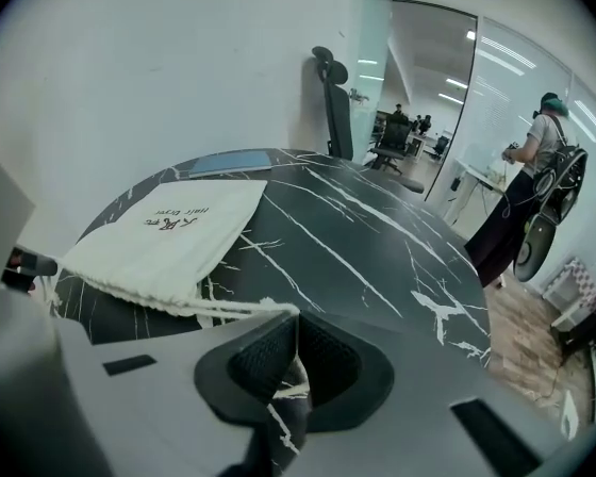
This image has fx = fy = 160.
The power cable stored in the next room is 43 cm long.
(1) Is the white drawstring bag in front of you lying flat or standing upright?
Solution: Lying flat
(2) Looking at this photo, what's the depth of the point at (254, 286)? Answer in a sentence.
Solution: I'd say 163 mm.
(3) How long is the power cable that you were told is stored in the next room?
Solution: 43 cm
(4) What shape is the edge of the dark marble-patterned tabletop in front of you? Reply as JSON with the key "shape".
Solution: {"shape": "round"}
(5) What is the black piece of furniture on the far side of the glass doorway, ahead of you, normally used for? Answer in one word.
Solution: Sitting
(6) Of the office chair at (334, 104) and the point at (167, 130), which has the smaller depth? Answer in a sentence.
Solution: The point at (167, 130) is nearer.
